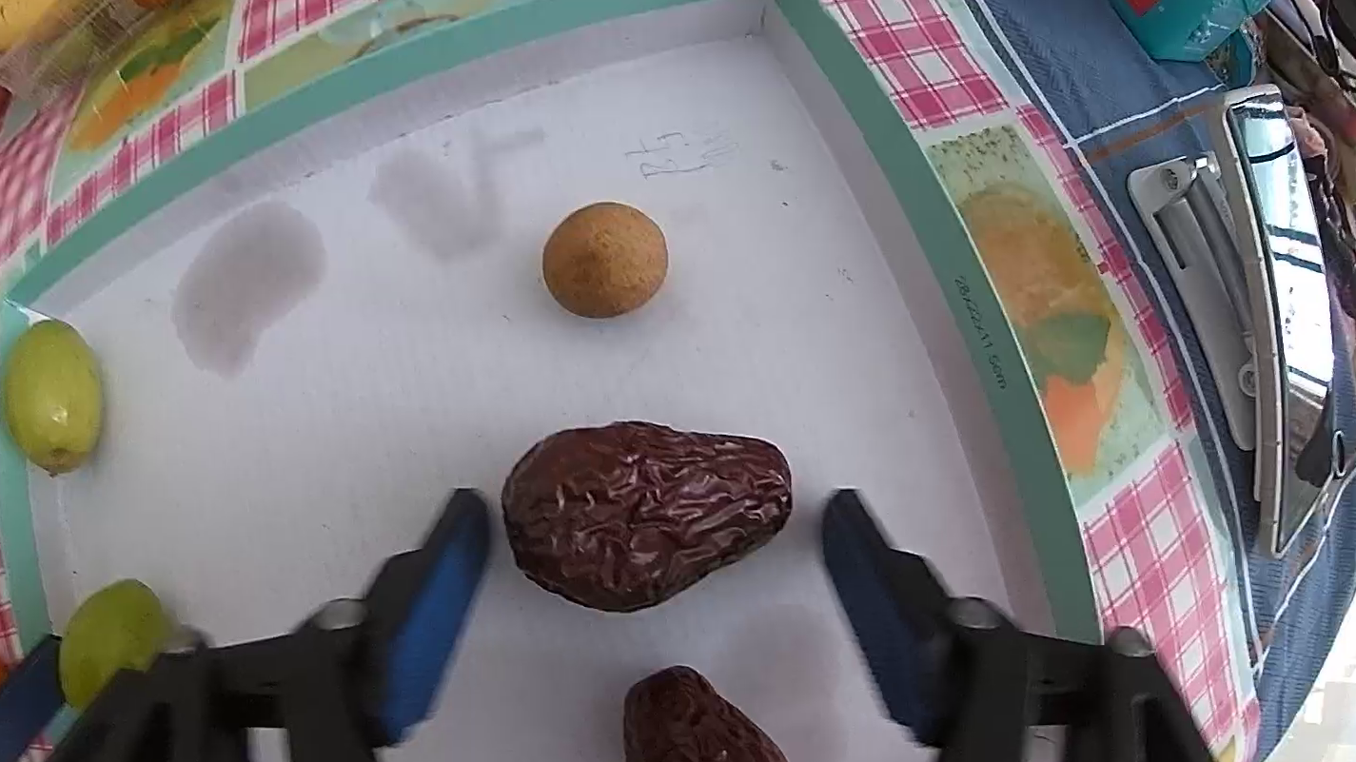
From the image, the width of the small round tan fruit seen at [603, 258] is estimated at 2.6 centimetres.
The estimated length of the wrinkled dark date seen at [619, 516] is 5.4 centimetres.
